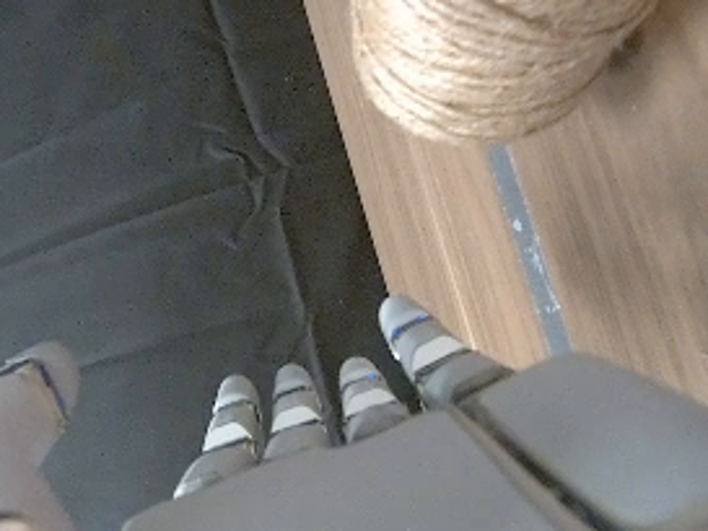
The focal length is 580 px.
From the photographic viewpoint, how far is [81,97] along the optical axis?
1.653ft

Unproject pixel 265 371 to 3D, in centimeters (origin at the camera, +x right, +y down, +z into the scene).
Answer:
(-7.6, 8.3, 48.2)

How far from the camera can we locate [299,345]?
49.6 cm

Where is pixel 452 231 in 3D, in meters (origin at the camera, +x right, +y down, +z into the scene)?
(0.050, -0.016, 0.345)

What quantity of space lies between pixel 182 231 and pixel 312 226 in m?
0.114

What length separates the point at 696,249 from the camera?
182 mm

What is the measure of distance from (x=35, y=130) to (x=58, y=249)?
0.360 ft

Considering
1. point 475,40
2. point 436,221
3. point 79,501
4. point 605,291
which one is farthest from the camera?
point 79,501

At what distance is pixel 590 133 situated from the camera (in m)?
0.212

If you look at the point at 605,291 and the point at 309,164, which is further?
the point at 309,164

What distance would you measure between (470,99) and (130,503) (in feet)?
1.364

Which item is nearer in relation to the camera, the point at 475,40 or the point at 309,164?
the point at 475,40

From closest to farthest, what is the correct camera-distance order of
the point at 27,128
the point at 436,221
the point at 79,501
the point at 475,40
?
the point at 475,40, the point at 436,221, the point at 79,501, the point at 27,128

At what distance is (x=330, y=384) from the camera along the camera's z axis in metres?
0.490

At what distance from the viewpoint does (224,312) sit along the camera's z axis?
0.485 metres

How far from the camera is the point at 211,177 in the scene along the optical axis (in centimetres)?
50.5

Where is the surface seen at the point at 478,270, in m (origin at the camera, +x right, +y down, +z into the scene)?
(0.060, 0.004, 0.324)

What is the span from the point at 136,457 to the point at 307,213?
0.800ft

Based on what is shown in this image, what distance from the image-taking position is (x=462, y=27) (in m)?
0.141

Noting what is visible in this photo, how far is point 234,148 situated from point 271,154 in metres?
0.033

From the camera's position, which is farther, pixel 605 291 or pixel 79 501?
pixel 79 501

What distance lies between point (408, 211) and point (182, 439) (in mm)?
247

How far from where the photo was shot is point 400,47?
15.4 cm
